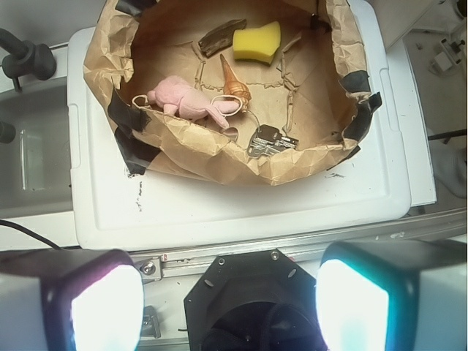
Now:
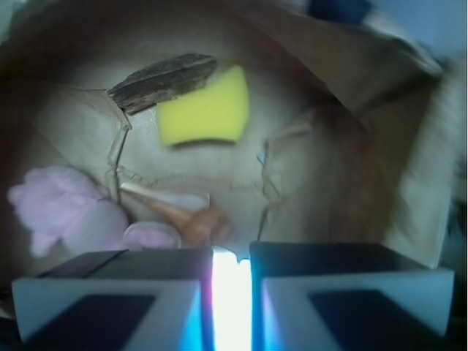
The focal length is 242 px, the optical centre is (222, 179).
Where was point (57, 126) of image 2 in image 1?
[167, 67]
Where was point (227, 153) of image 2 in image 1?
[258, 66]
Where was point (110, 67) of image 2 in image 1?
[192, 34]
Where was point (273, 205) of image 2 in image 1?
[291, 91]
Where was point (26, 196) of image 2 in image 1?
[160, 87]
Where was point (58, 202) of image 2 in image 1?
[177, 86]
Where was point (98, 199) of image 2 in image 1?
[195, 90]
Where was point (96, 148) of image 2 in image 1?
[188, 74]
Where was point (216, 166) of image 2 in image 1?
[254, 74]
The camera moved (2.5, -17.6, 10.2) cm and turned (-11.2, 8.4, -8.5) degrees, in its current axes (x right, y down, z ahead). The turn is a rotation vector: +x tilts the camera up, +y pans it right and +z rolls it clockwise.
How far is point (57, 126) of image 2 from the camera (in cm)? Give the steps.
In image 1: (167, 67)
Lens distortion: too large to triangulate
Depth by eye ≈ 15.6 cm
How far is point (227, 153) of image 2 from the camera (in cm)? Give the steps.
In image 1: (258, 66)
Lens distortion: small
With the camera's turn undone = (258, 66) rotated by (11.2, -8.4, 8.5) degrees = (246, 9)
Parallax in y = 9 - 153 = -144 px
Pixels from centre = 9 - 179 = -170 px
Depth = (focal length · move down - pixels from centre · move ahead) / parallax = (242 · (-17.6) - (-170) · 10.2) / (-144) = (-4259.2 - (-1734)) / (-144) = -2525.2 / (-144) = 17.5 cm
